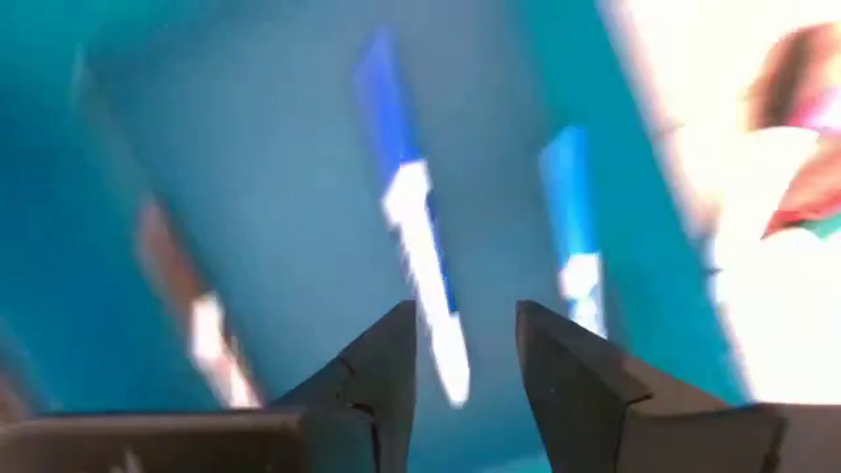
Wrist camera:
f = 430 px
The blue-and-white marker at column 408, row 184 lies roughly 0.08 meters from the fingertips.
